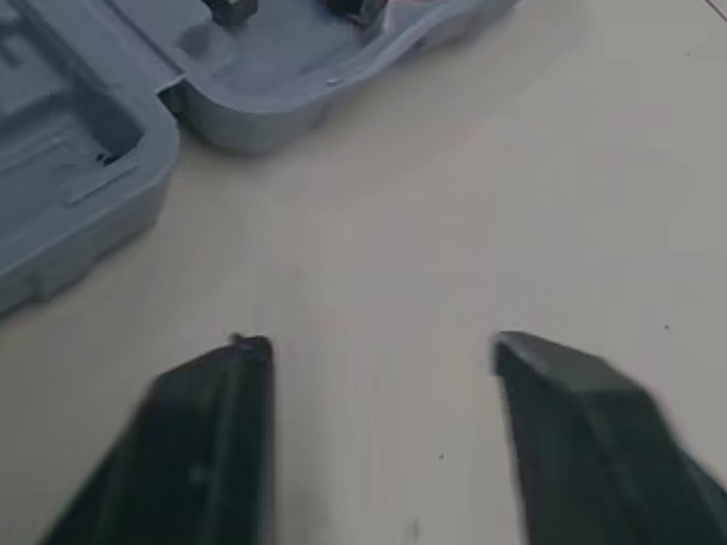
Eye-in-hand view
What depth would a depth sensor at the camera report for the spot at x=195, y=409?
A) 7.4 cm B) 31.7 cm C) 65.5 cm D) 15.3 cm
A
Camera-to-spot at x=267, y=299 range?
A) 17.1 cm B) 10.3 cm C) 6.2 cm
A
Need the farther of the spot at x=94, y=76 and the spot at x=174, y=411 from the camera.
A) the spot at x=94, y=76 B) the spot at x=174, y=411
A
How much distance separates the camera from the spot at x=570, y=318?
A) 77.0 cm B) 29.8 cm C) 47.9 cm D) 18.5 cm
D
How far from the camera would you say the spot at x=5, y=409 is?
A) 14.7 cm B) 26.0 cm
A
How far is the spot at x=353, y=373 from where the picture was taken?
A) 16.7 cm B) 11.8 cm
A
